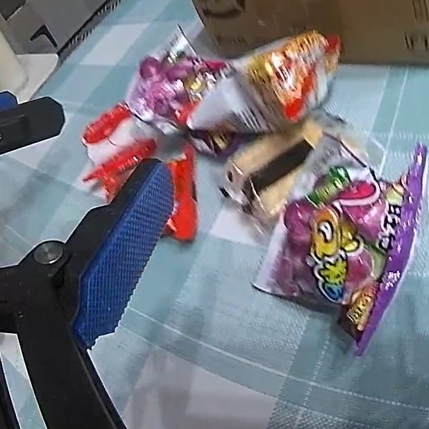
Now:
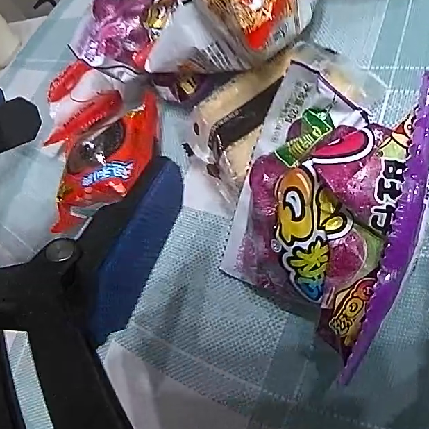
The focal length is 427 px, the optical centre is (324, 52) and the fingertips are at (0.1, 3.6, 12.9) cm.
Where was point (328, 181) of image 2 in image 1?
[350, 216]
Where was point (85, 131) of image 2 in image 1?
[122, 171]
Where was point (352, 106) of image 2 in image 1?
[362, 165]
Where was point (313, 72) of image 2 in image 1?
[336, 140]
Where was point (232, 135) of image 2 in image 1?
[263, 182]
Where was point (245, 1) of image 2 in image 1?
[281, 81]
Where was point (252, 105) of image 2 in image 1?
[280, 160]
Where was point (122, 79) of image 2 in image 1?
[163, 131]
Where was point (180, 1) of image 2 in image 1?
[223, 73]
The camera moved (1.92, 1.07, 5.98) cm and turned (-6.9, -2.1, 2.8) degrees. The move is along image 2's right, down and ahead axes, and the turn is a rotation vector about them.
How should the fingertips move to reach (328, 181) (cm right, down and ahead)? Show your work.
In image 1: (350, 216)
Lens distortion: noticeable, but triangulation still works here
With the camera's turn undone = (350, 216) rotated by (6.9, 2.1, -2.8) degrees = (371, 158)
Shift in x = 371 - 328 = 43 px
Pixels from centre = 371 - 324 = 47 px
Depth = (focal length × move right - pixels from centre × move ahead) / shift = (427 × 1.92 - 47 × 5.98) / 43 = (819.84 - 281.06) / 43 = 538.78 / 43 = 12.5 cm
Right of the camera = (x - centre x) × depth / focal length = (328 - 324) × 12.5 / 427 = 0.1 cm
Down from the camera = (y - centre y) × depth / focal length = (181 - 52) × 12.5 / 427 = 3.8 cm
Offset = (right, down, depth) - fingertips = (0.1, 3.8, 12.5) - (0.1, 3.6, 12.9) = (0.0, 0.2, -0.4) cm
Would the fingertips close on that exact spot? yes
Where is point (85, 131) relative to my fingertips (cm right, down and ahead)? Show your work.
In image 1: (122, 171)
Lens distortion: too large to triangulate
Depth ≈ 26.3 cm
Right of the camera ≈ -16.8 cm
Down from the camera ≈ 5.6 cm
Offset = (right, down, depth) - fingertips = (-16.8, 5.6, 26.3) - (0.1, 3.6, 12.9) = (-16.9, 2.0, 13.4) cm
Would the fingertips close on that exact spot? no
